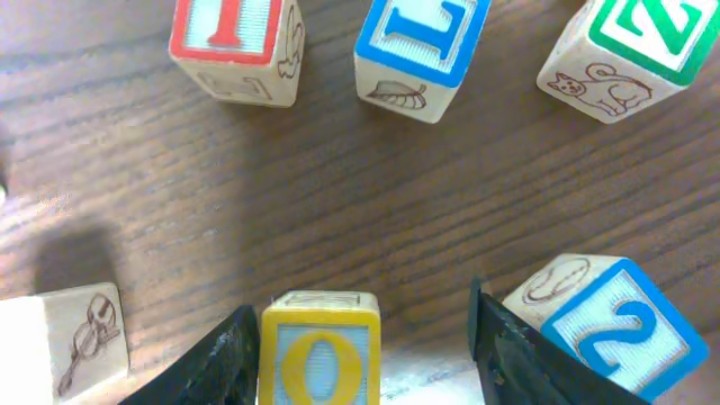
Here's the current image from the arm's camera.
* **sideways and up-down end effector shift to the pale block at x=63, y=347 (inches; positive means right and down):** -3.0, 0.1
* **sideways and up-down end effector shift to the yellow lettered cube at x=321, y=324 (inches; positive means right and down):** -0.3, -0.3
* **sideways and up-down end effector shift to the blue-edged cube at x=419, y=38 (inches; count right and down as positive):** 0.7, -2.8
* **forward gap from the jaw tips along the gripper's axis to the blue-edged cube at x=419, y=38 (inches):** 1.3
